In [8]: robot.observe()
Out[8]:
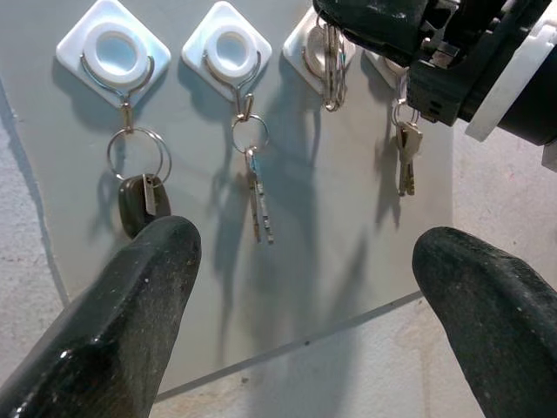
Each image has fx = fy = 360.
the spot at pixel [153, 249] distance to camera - 3.0 in
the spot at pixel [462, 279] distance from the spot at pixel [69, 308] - 3.2 in
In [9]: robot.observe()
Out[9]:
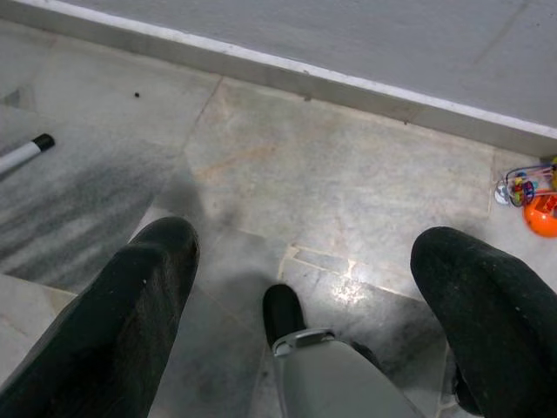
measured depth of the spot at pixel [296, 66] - 25.4 in
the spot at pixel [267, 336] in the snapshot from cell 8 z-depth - 10.3 in
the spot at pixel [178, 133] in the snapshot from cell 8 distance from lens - 7.9 in
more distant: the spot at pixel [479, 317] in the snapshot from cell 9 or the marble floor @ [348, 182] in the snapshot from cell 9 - the marble floor @ [348, 182] in the snapshot from cell 9
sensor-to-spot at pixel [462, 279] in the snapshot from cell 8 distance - 3.1 in
